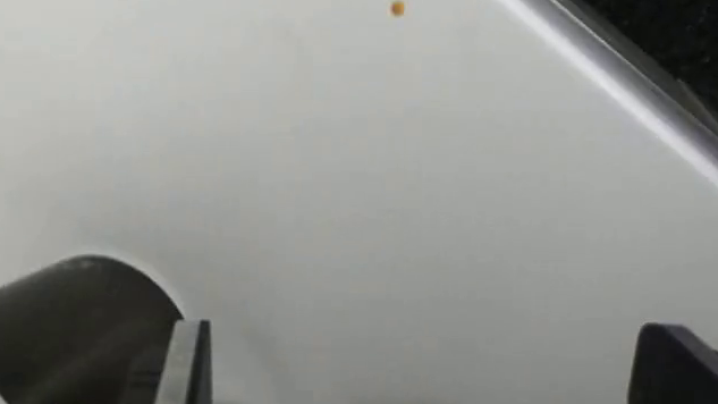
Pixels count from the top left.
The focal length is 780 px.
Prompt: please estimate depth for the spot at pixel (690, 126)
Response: Around 241 mm

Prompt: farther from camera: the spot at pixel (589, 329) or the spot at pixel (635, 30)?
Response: The spot at pixel (635, 30)

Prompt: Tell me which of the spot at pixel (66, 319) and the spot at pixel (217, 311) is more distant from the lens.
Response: The spot at pixel (217, 311)

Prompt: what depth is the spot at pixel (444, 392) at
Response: Around 274 mm

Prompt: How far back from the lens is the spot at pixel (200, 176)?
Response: Around 281 mm

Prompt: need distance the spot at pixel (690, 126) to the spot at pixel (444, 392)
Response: Around 115 mm

